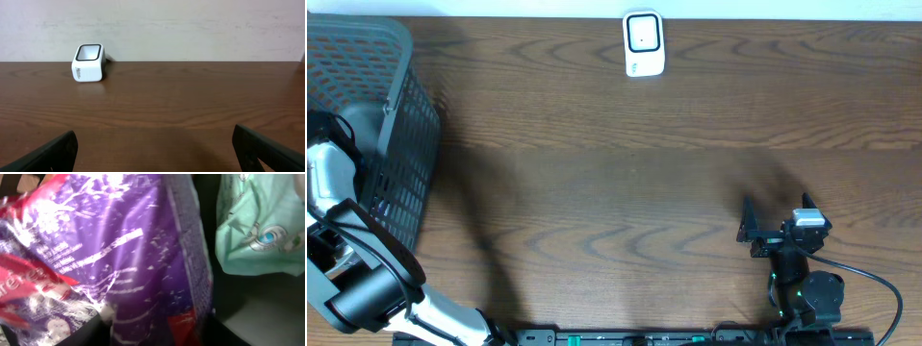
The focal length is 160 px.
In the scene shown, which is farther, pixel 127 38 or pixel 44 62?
pixel 44 62

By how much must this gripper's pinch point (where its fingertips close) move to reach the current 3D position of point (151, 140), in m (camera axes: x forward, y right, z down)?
(0.194, 0.001, 0.068)

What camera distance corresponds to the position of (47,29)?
0.564 metres

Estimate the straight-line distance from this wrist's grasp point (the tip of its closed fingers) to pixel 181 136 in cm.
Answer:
21.7

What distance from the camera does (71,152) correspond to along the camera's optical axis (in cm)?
9.0

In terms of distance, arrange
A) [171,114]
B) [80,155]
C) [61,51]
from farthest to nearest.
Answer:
[61,51] → [171,114] → [80,155]

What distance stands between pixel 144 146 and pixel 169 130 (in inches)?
2.40

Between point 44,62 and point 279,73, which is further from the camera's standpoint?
point 44,62

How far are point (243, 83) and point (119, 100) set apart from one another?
14.20 inches

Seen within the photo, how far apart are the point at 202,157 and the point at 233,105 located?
0.577ft

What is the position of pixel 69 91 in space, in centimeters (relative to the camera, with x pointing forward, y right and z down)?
(43.7, -23.1, 1.7)

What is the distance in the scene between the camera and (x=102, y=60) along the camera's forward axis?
1.579 ft

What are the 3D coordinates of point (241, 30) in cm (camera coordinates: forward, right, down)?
(53.7, 31.6, -19.2)

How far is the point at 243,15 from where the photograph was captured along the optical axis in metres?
0.512

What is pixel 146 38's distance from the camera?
1.856 feet

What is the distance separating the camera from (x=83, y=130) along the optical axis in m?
0.313

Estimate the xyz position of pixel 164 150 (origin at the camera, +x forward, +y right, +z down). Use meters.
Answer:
(0.270, 0.023, 0.113)

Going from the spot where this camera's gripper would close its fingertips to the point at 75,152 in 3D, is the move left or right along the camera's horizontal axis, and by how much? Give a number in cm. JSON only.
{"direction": "left", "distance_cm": 4.7}

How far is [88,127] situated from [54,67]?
386mm

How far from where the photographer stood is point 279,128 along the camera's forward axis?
12.09 inches

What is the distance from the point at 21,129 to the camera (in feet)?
1.040

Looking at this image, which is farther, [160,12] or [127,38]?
[127,38]

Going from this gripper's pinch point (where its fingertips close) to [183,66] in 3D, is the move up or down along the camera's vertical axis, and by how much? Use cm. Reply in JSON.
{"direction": "up", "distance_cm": 10.3}

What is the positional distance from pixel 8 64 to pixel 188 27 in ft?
2.345

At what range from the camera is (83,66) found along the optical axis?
450mm

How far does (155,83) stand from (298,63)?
1.816 feet

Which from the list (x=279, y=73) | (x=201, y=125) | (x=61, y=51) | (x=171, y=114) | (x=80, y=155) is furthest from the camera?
(x=61, y=51)
